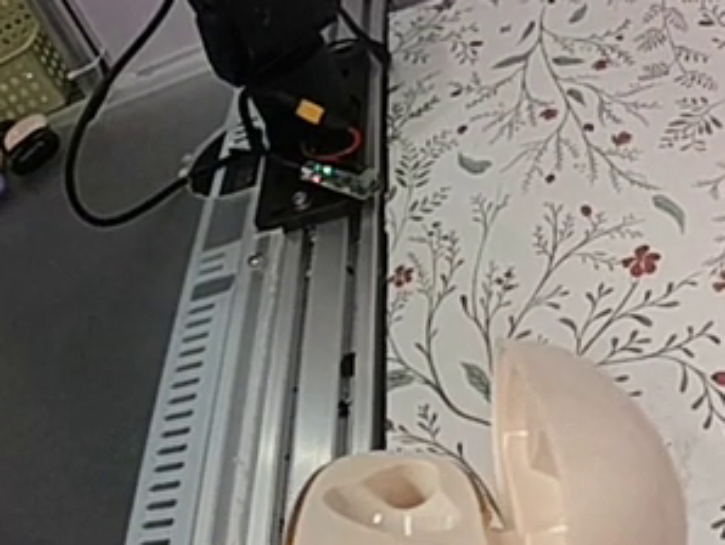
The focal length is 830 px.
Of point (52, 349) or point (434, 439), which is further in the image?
point (52, 349)

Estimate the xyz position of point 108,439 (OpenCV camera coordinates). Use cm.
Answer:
(-14.1, 9.3, 44.1)

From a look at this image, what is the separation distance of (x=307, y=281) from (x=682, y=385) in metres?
0.22

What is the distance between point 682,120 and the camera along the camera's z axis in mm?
447

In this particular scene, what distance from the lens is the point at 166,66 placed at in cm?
74.9

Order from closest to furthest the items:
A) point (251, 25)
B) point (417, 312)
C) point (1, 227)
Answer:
point (417, 312) < point (251, 25) < point (1, 227)

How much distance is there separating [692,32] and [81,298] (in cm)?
44.8

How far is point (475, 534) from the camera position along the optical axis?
0.08 metres

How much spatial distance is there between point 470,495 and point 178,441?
0.36 meters

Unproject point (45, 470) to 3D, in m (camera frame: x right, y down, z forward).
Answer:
(-0.181, 0.115, 0.443)

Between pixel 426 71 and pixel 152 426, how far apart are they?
0.32m

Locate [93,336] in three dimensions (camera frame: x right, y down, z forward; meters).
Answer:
(-0.172, 0.042, 0.513)

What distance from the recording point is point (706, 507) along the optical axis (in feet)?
0.96

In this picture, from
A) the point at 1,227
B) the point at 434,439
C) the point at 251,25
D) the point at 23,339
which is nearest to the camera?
the point at 434,439

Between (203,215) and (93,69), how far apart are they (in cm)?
30.3

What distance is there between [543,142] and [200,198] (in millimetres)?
244

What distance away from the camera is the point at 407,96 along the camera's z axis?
572 millimetres

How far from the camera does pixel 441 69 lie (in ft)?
1.91

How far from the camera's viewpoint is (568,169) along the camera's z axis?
45.5 cm

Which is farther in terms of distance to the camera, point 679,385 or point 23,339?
point 23,339

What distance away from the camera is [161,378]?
46.1 cm

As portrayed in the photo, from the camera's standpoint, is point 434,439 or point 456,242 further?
point 456,242

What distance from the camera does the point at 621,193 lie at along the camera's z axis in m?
0.43
